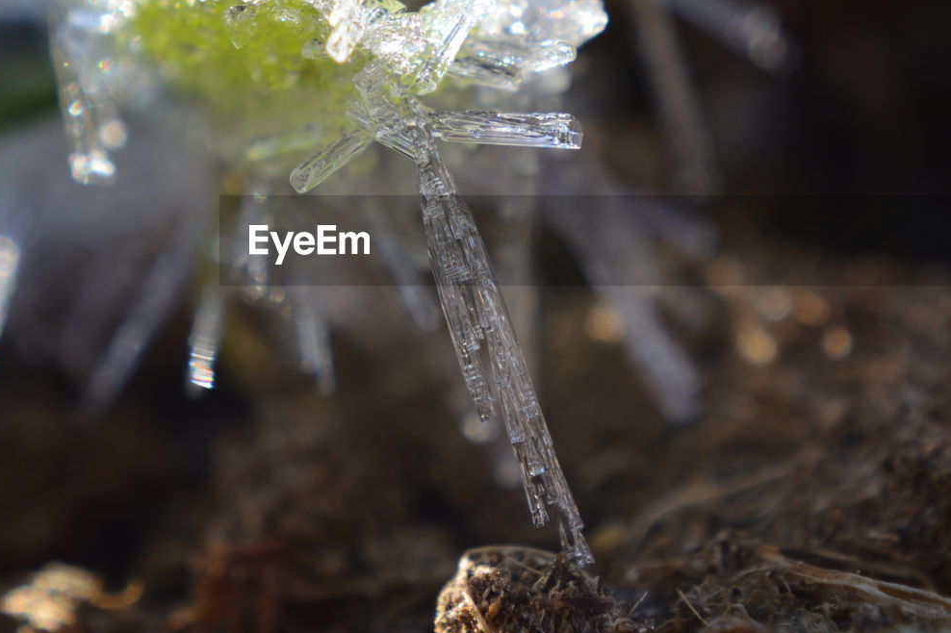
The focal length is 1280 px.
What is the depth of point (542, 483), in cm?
4.4
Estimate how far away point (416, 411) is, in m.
0.07
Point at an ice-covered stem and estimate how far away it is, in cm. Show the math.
Location: (492, 347)
Edges: (422, 163), (577, 562)
Apparent size = sqrt((577 - 422)**2 + (562 - 163)**2) = 428 px
Actual size ~ 1.5 cm
Depth = focal length * actual size / apparent size = 1280 * 1.5 / 428 = 4.5 cm
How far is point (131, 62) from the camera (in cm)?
5.4
